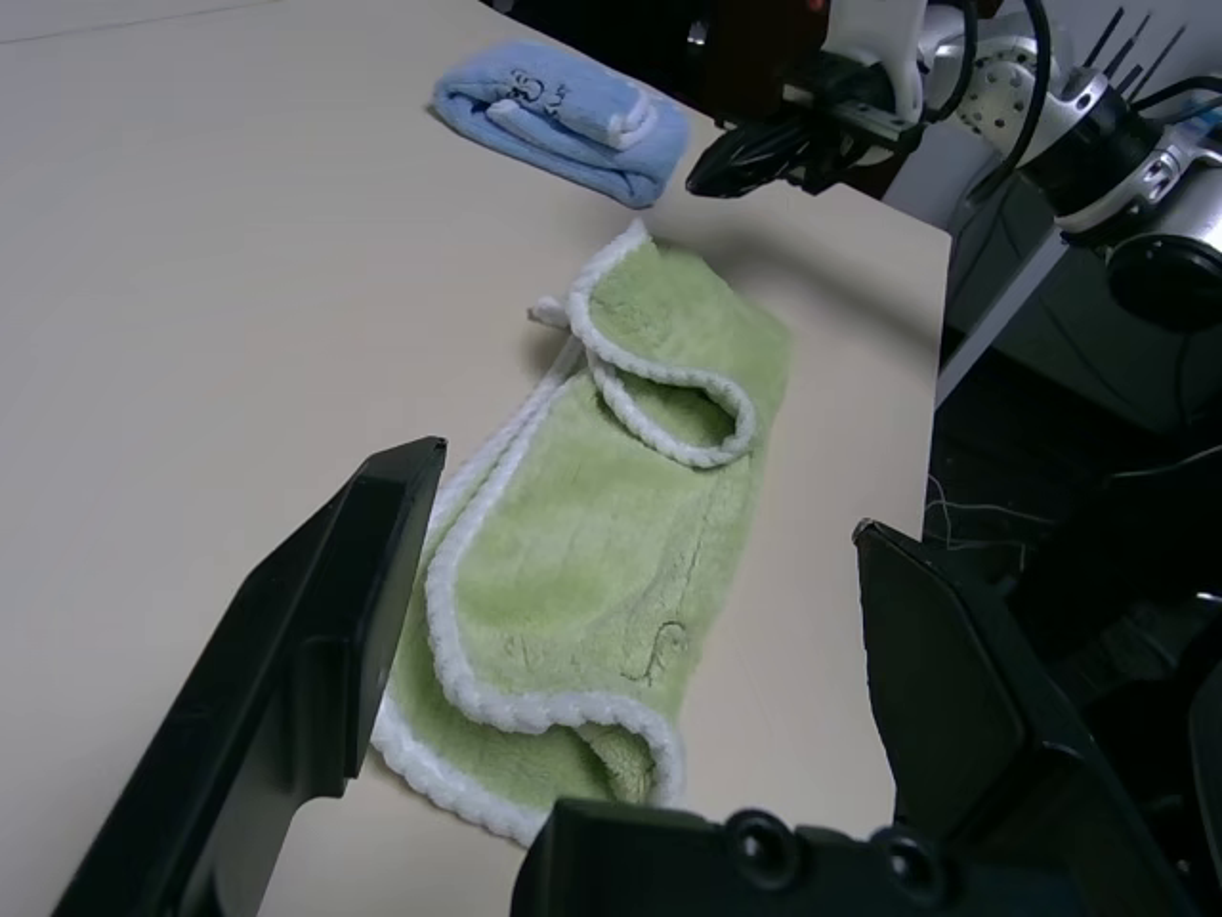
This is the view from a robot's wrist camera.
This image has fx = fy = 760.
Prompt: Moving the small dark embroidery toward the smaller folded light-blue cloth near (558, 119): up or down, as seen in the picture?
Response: up

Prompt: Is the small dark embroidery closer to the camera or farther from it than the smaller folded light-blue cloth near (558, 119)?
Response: closer

